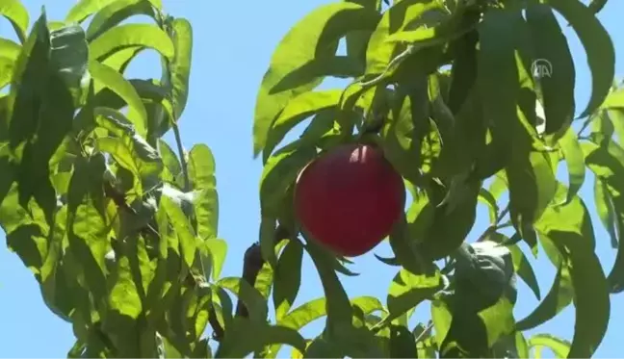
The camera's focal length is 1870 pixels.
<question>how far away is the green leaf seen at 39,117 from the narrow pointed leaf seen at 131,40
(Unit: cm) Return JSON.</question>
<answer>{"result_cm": 17.1}</answer>
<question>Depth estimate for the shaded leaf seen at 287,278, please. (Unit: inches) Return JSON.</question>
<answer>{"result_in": 49.1}</answer>
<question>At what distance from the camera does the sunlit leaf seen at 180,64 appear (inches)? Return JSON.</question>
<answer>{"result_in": 51.9}</answer>
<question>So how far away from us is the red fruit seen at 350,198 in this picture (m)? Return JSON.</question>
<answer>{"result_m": 1.178}</answer>
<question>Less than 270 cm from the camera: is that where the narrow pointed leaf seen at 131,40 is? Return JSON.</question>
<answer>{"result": true}</answer>
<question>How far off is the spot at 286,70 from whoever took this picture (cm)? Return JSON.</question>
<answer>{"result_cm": 121.0}</answer>
